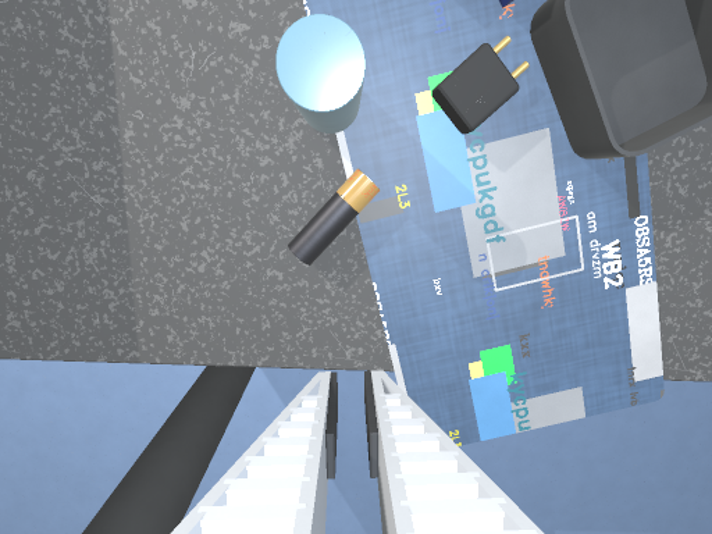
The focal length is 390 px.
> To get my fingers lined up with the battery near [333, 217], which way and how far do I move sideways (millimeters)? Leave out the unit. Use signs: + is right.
-11
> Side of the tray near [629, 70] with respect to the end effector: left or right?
right
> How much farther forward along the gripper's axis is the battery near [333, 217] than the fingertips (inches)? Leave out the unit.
5
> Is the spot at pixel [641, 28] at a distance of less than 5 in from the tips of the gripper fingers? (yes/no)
no
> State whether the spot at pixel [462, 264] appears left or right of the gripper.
right
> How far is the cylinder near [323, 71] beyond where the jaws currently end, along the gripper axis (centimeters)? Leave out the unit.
5
